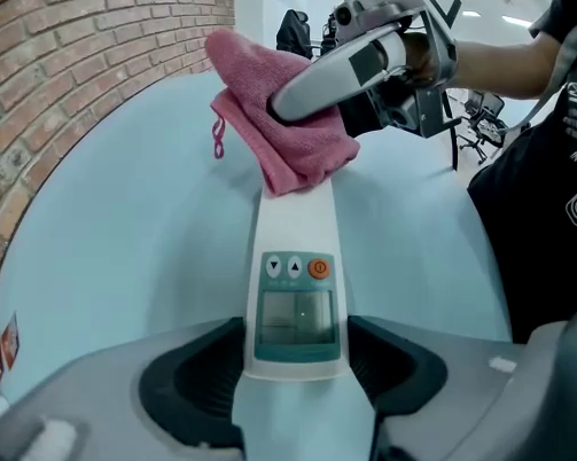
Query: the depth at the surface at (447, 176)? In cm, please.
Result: Looks like 18.3 centimetres.
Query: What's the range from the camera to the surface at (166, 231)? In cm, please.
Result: Its depth is about 12.7 centimetres.
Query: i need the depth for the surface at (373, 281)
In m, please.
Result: It's roughly 0.112 metres from the lens.
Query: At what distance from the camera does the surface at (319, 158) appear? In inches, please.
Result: The camera is 4.4 inches from the surface at (319, 158).
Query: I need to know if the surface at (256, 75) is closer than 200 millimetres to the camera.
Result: yes
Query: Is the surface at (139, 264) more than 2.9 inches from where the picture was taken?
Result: yes
